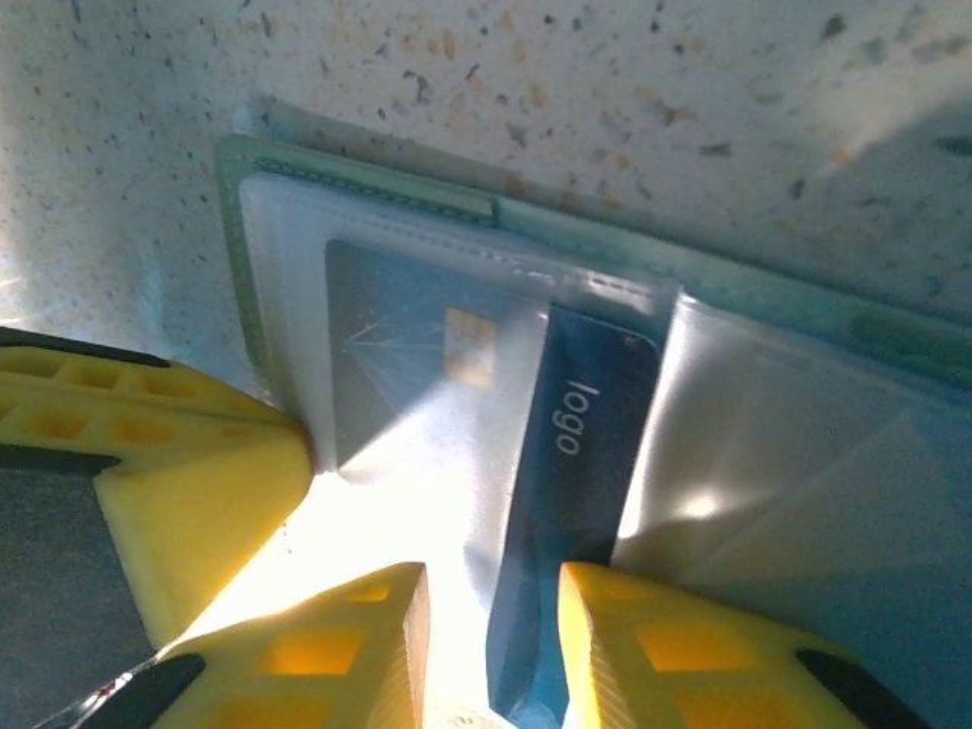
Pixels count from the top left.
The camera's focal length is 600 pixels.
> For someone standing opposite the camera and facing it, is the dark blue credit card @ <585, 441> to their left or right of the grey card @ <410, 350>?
left
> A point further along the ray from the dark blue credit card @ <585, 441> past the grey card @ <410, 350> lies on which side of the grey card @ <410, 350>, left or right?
left
